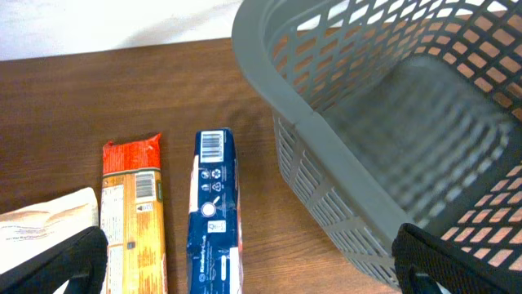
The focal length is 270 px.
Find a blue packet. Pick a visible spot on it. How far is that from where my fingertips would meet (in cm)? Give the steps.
Where the fingertips would meet: pixel (259, 241), depth: about 9.5 cm
Blue packet: pixel (214, 246), depth: about 31.4 cm
Ahead = object depth - fingertip depth = 31.4 - 9.5 = 21.9 cm
Right of the fingertips: about -5.5 cm
Down from the fingertips: about 8.3 cm
Straight-line distance = sqrt(ahead^2 + right^2 + down^2) = sqrt(21.9^2 + (-5.5)^2 + 8.3^2) = 24.1 cm
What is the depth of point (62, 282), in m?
0.065
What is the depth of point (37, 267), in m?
0.063
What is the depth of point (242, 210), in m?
0.400
